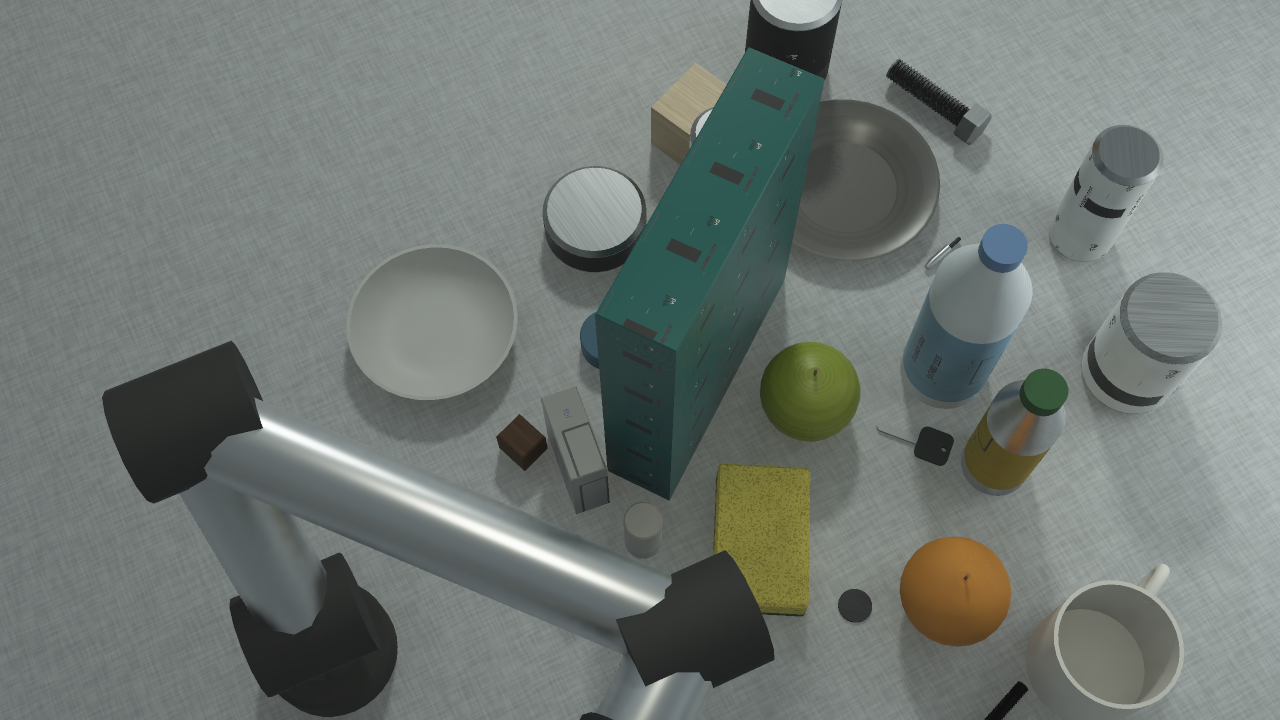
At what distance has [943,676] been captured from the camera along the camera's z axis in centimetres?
105.9

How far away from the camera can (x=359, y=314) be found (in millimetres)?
1155

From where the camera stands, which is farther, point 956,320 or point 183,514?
point 183,514

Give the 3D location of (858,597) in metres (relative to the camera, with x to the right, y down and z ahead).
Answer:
(0.164, 0.178, 1.080)

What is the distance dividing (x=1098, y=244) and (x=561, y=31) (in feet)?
1.63

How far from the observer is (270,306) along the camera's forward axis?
1.18 m

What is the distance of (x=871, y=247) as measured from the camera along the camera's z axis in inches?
46.46

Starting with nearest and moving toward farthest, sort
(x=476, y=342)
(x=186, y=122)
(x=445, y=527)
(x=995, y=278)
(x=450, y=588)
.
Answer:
(x=445, y=527), (x=995, y=278), (x=450, y=588), (x=476, y=342), (x=186, y=122)

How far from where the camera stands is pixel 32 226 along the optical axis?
1208 millimetres

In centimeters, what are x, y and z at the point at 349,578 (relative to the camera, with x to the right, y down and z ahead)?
(-19.7, 14.8, 97.6)

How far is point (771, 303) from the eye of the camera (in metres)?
1.17

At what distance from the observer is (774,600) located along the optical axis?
3.450ft

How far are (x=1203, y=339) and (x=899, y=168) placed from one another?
11.66 inches

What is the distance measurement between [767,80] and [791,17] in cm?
26.2

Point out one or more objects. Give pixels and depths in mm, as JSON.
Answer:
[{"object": "block", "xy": [522, 442], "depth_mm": 1101}, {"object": "can", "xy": [1151, 342], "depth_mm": 1042}]

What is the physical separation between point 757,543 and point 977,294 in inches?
9.69

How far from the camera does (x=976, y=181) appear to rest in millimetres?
1220

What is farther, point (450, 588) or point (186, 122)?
point (186, 122)
